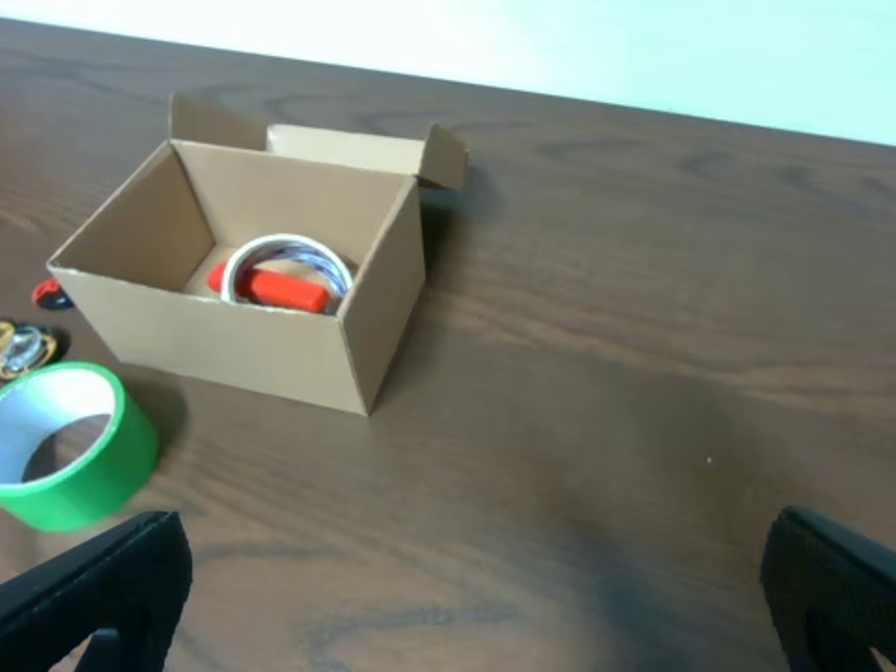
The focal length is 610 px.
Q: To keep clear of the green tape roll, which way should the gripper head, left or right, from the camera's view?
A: right
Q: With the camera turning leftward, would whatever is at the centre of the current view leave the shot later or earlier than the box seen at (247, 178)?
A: earlier
